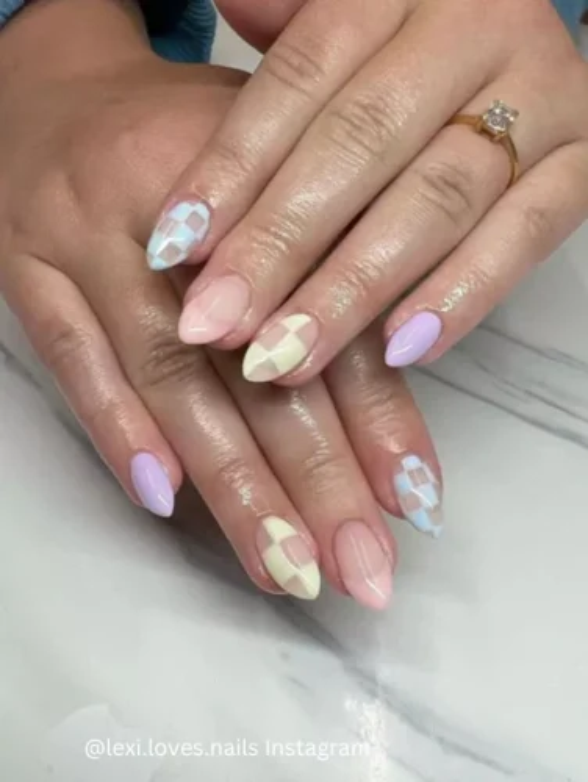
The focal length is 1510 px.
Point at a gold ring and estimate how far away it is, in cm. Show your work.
Position in the image: (494, 130)
Endpoints: (482, 114), (519, 174)
Size in the image = sqrt((519 - 482)^2 + (174 - 114)^2) = 70 px
Real size ≈ 1.4 cm
Distance = focal length * real size / size in the image = 1510 * 1.4 / 70 = 30.2 cm
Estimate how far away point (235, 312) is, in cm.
27.2
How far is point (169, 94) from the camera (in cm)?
31.3
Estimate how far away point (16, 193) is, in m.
0.315
